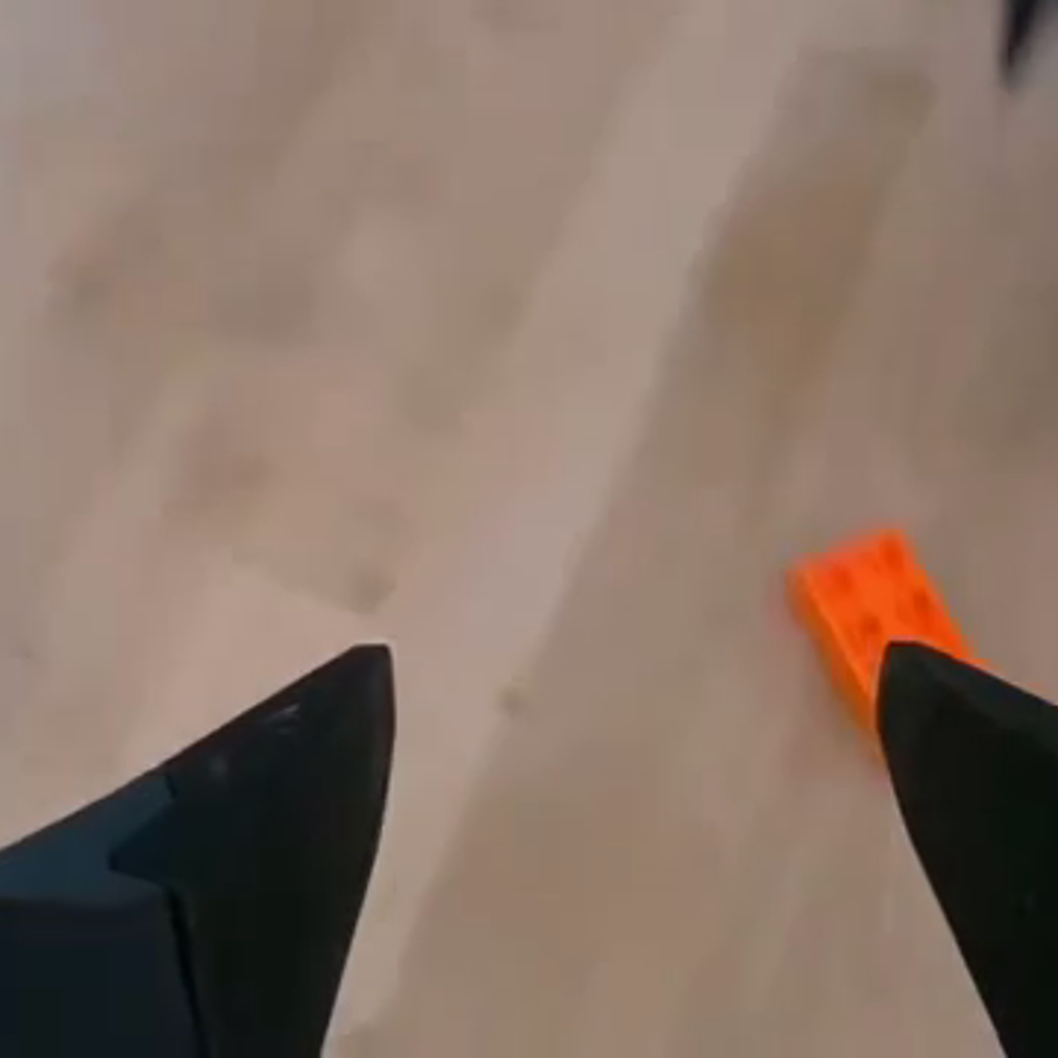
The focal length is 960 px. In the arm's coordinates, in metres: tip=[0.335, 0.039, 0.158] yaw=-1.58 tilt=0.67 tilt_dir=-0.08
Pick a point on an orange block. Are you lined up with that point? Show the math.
Orange block: pixel (868, 603)
Spot straight below the gripper: (554, 788)
Offset right in the picture ~ 0.084 m
Offset up in the picture ~ 0.047 m
Picture right, in the arm's axes = (cos(yaw), sin(yaw)) = (cos(-1.58), sin(-1.58)) = (-0.009, -1.000)
Picture up, in the arm's axes = (-sin(yaw), cos(yaw)) = (1.000, -0.009)
Move = offset right * picture right + offset up * picture up = 0.084 * (-0.009, -1.000) + 0.047 * (1.000, -0.009) = (0.046, -0.084) m
Target = tip + move = (0.335, 0.039) + (0.046, -0.084) = (0.381, -0.045) m
Distance to move = sqrt(0.046**2 + (-0.084)**2) = 0.096 m
Lined up (within 0.02 m)? 0.096 >= 0.02, so no
